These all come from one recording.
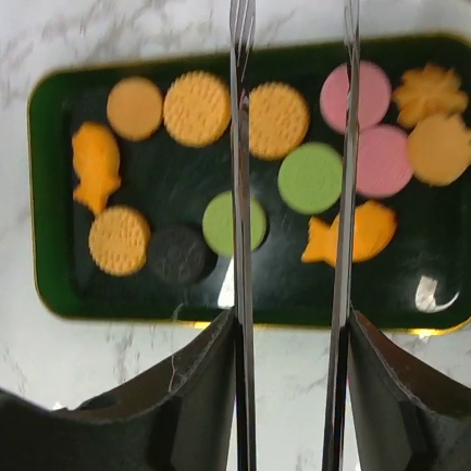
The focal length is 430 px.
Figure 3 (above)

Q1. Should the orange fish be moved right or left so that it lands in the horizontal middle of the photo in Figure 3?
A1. Right.

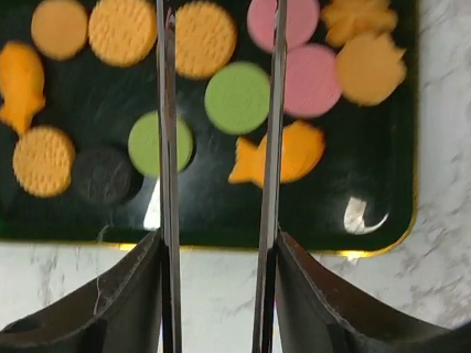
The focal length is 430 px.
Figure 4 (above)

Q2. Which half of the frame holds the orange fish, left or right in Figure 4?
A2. Left.

